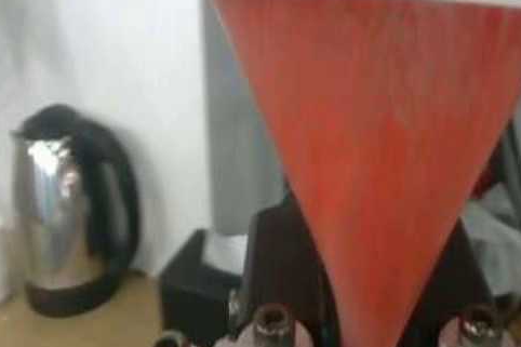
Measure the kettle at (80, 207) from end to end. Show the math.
Actual size ≈ 17.8 cm
Endpoints: (16, 215), (138, 201)
Apparent size = sqrt((138 - 16)^2 + (215 - 201)^2) = 123 px
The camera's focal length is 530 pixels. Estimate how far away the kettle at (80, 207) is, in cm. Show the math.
Depth = focal length * actual size / apparent size = 530 * 17.8 / 123 = 76.7 cm
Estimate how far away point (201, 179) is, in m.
0.81
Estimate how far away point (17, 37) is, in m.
0.87
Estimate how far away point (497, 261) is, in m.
1.79
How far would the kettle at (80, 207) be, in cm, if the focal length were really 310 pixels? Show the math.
Depth = focal length * actual size / apparent size = 310 * 17.8 / 123 = 44.9 cm
